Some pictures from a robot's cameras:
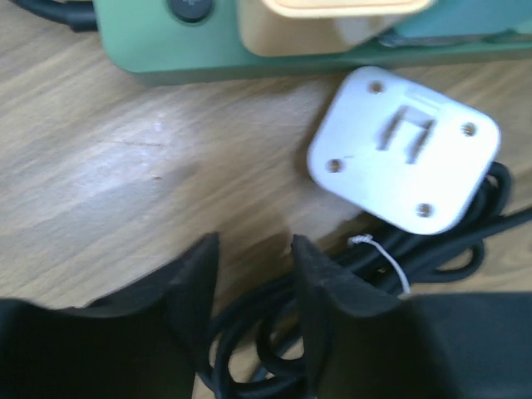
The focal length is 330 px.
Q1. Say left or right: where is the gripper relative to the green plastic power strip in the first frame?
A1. Right

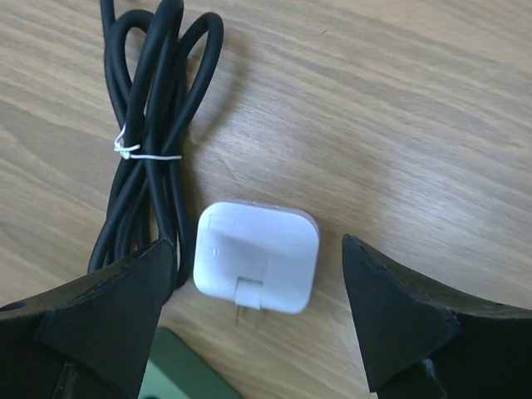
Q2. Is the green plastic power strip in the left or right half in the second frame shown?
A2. Left

